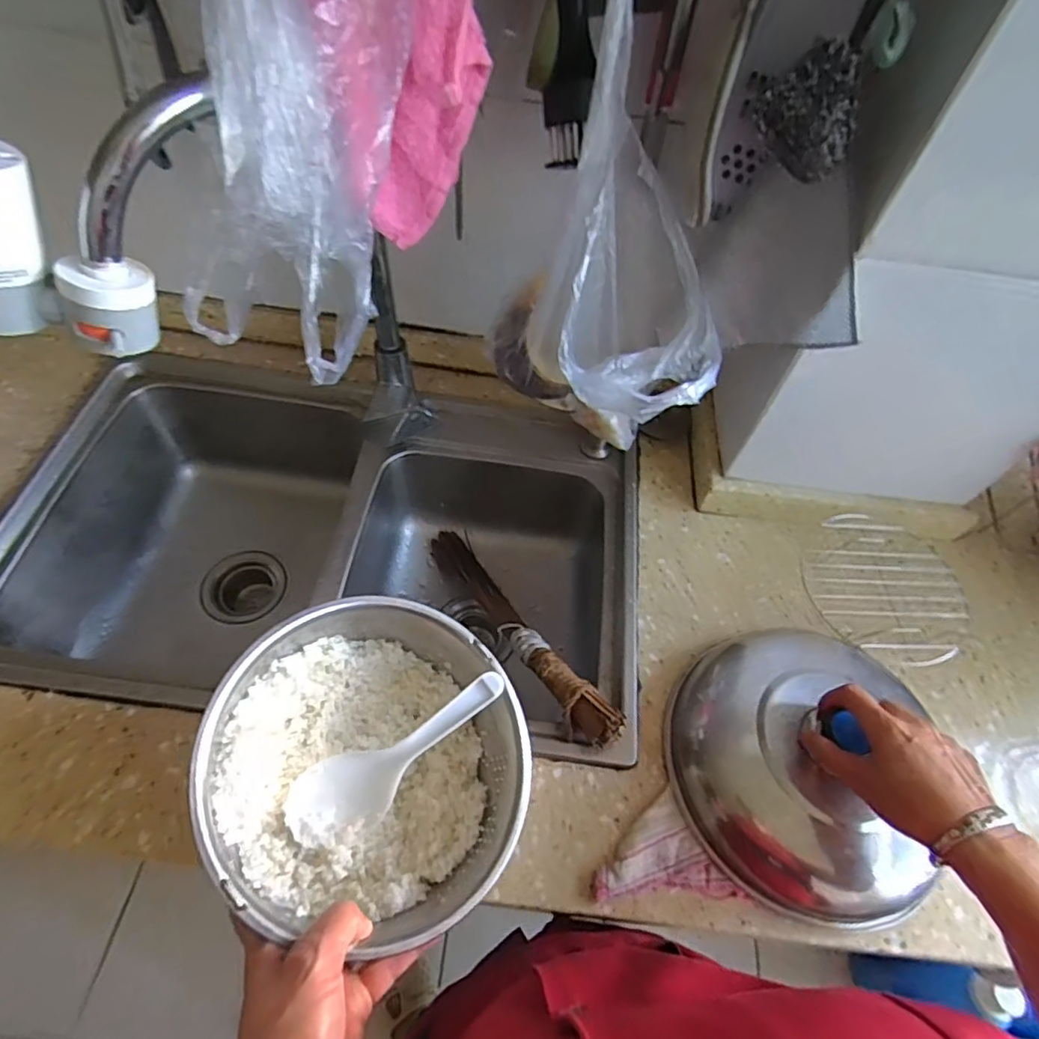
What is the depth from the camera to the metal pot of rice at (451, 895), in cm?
41.8
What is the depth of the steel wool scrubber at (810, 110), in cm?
40.9
